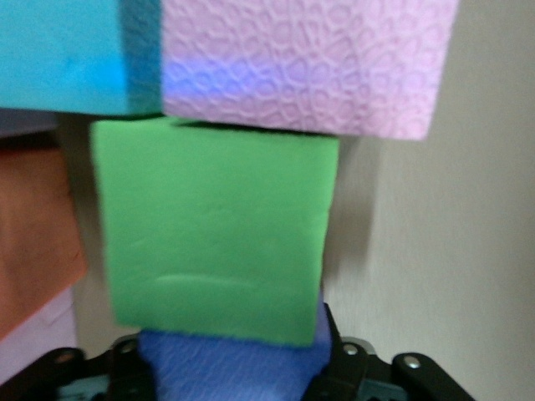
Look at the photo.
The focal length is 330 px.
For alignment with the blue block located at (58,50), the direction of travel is left.
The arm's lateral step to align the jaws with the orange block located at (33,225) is 83mm left.
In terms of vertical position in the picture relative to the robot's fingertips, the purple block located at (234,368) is further down.
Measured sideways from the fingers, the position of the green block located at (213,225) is 4mm left.
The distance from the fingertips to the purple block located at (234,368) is 75mm.
